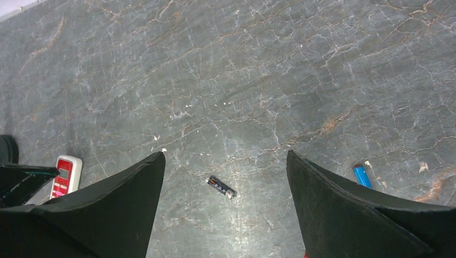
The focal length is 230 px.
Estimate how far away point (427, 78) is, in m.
0.235
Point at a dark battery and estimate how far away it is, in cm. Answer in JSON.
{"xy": [213, 181], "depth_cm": 30.7}
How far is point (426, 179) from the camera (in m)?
0.227
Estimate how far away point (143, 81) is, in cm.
38.2
